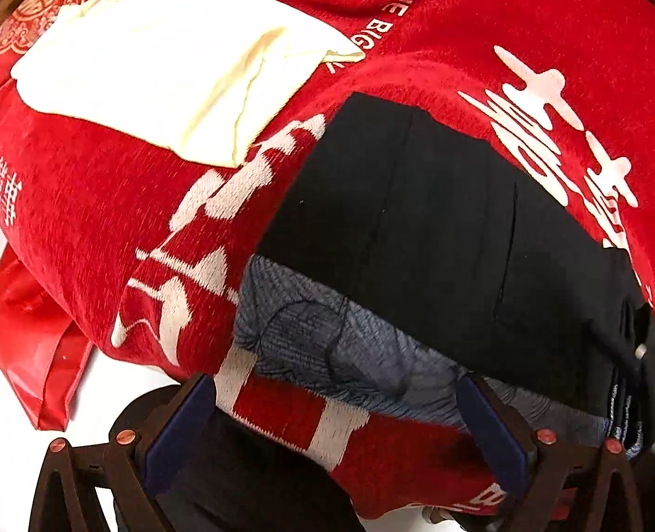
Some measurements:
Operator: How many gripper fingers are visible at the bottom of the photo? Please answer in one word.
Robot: Two
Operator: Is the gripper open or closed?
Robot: The gripper is open.
Operator: Of pixel <434, 234> and pixel <536, 141>, which one is farther from the camera?
Robot: pixel <536, 141>
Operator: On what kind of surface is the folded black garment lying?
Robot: Red fabric with white designs
Operator: For this image, is the black folded pants at <435, 235> less than 4 inches away from the camera?
Robot: no
Operator: Quick one: depth of pixel <415, 481>?
Robot: 5.1 inches
Operator: How far are pixel <312, 313> and the black folded pants at <435, 235> from each other?
Robot: 2.8 inches
